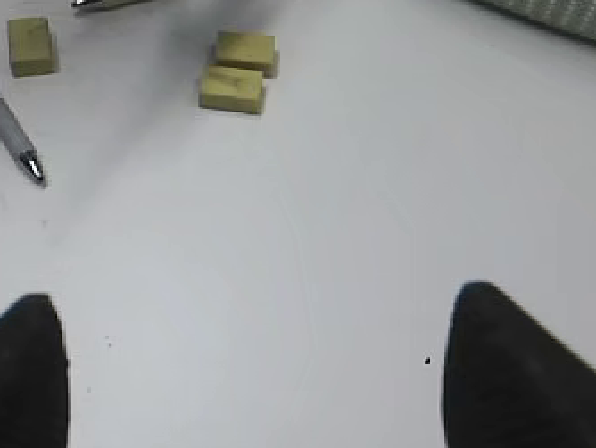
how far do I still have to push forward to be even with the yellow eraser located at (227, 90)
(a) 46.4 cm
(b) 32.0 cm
(b)
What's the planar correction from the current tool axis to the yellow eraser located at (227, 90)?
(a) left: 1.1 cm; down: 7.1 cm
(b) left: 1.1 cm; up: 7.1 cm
(a)
